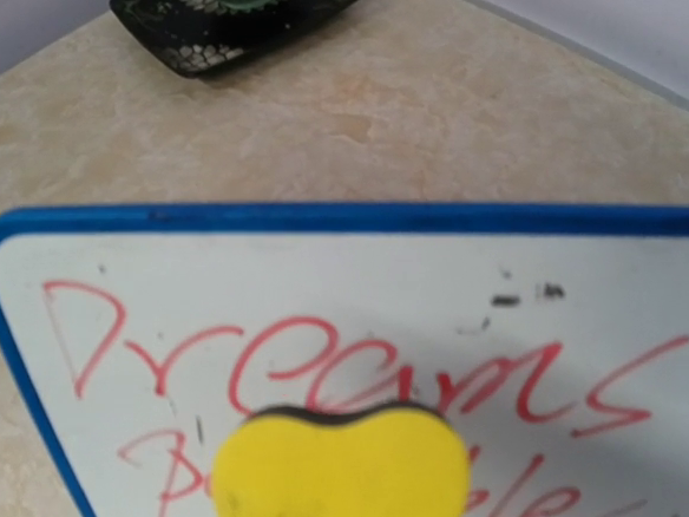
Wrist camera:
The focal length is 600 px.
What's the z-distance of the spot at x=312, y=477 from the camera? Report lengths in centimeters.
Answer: 8.0
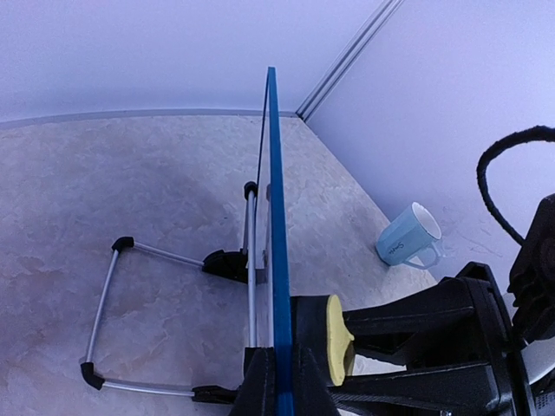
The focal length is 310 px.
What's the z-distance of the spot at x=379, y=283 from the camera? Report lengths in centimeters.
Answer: 50.4
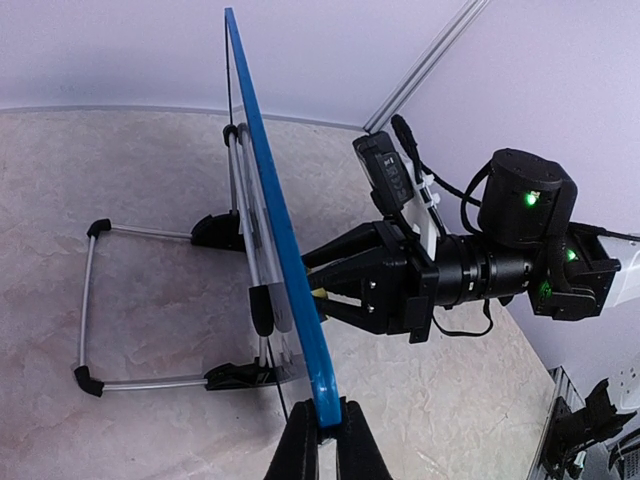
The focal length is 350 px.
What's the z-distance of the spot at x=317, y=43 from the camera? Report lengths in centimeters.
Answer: 54.1
